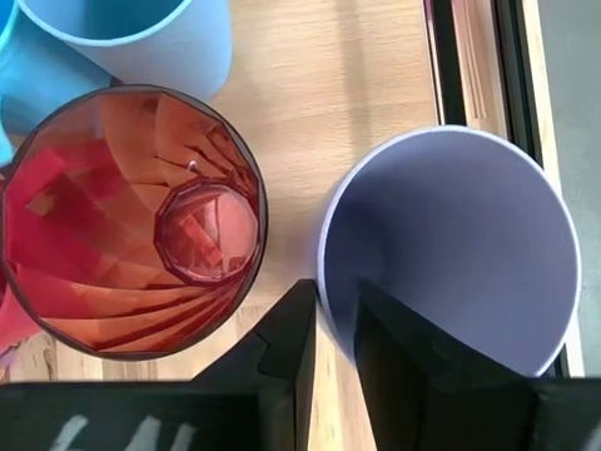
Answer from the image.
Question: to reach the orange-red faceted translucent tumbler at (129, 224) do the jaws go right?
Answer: nope

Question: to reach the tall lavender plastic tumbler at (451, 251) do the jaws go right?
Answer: yep

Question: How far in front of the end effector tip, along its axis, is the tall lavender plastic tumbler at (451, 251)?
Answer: 42 millimeters

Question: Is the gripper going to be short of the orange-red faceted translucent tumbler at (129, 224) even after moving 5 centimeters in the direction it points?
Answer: yep

